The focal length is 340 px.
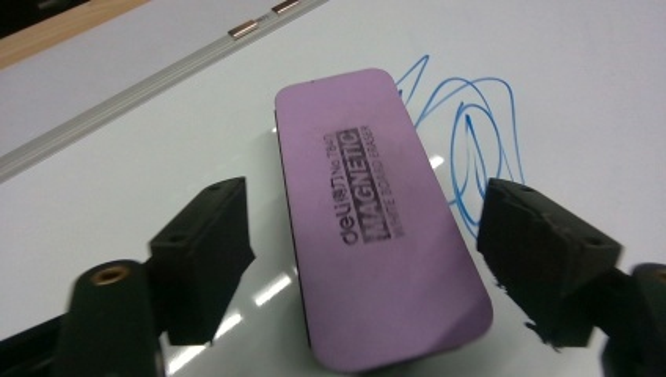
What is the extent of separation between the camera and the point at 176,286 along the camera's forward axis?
6.5 cm

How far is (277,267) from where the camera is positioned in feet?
0.44

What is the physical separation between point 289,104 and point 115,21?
0.21 m

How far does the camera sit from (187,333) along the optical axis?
6.8 centimetres

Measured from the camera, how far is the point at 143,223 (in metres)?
0.15

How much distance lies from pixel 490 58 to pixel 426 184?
0.11 m

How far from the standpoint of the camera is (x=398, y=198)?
11.3 centimetres

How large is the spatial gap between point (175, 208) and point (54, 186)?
0.225 ft

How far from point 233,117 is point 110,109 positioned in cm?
7.4

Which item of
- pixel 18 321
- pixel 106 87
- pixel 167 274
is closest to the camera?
pixel 167 274

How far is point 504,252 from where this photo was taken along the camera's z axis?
0.287 ft

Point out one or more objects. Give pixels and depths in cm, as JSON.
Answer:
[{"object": "purple magnetic whiteboard eraser", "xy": [380, 217], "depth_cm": 11.0}]

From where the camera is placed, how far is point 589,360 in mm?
104

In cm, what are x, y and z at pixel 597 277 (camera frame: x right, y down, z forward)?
(5.1, 1.7, 6.6)

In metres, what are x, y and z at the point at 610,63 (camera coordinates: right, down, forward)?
(0.142, -0.064, 0.174)

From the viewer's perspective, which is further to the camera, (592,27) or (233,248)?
(592,27)

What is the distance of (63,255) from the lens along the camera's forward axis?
0.15 m

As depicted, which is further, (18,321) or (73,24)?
(73,24)
